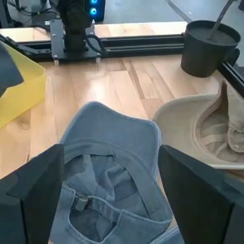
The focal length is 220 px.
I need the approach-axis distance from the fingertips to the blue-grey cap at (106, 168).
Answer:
Around 21.0 centimeters forward.
